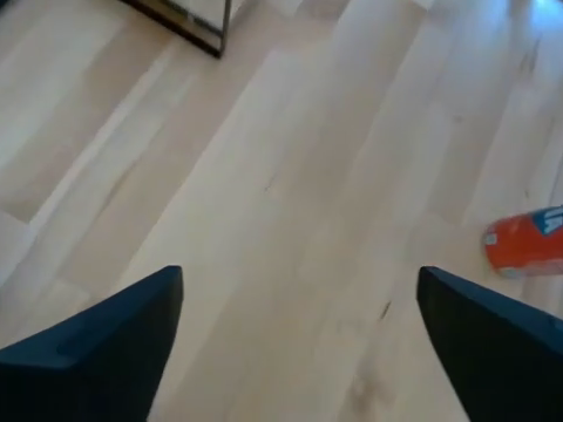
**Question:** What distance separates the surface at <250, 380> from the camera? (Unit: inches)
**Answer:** 13.4in

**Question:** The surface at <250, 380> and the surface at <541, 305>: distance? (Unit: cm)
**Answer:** 33.6cm

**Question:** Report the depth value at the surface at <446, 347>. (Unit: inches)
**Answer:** 3.7in

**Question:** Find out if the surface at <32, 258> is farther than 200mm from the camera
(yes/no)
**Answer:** Yes

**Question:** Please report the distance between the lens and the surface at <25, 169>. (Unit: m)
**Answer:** 0.331m

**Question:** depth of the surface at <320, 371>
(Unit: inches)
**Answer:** 14.1in

